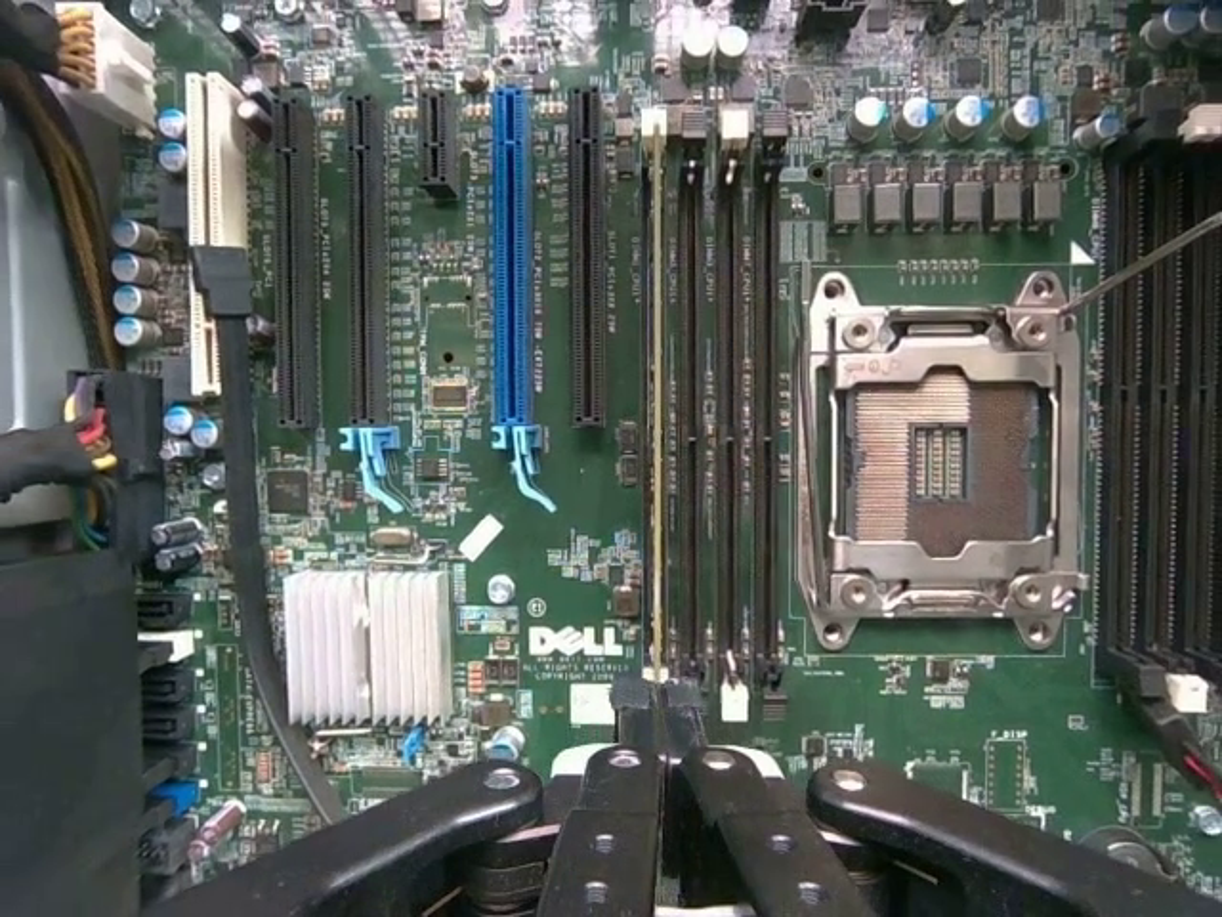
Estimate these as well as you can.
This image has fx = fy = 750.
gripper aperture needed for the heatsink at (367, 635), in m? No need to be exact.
I'd put it at 0.05 m.
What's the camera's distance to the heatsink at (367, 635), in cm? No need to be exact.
Roughly 21 cm.
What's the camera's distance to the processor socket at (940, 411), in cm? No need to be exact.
21 cm, roughly.
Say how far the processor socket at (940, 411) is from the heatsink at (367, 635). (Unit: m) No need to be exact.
Around 0.17 m.
